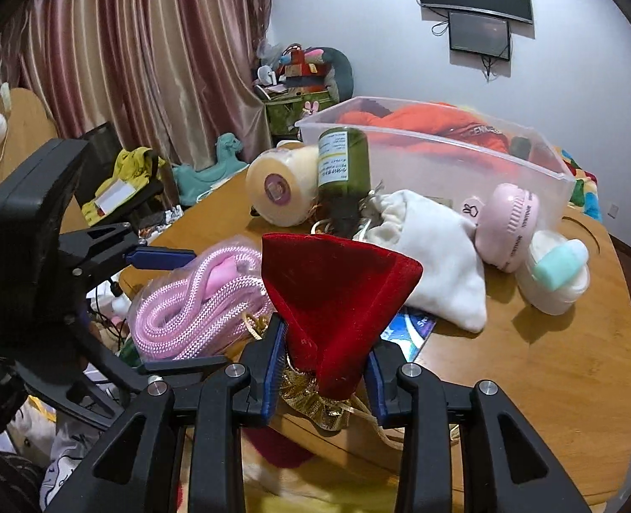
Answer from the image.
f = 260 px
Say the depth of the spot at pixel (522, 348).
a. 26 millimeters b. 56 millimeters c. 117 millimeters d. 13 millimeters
c. 117 millimeters

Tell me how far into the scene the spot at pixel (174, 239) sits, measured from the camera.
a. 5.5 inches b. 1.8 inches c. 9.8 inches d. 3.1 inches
c. 9.8 inches

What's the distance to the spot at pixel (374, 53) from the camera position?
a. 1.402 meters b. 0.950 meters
a. 1.402 meters

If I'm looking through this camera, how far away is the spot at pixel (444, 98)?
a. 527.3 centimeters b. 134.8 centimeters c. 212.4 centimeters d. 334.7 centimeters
b. 134.8 centimeters

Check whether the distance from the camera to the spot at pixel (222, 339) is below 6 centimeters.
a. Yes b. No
b. No

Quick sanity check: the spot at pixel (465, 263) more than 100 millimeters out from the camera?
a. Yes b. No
a. Yes

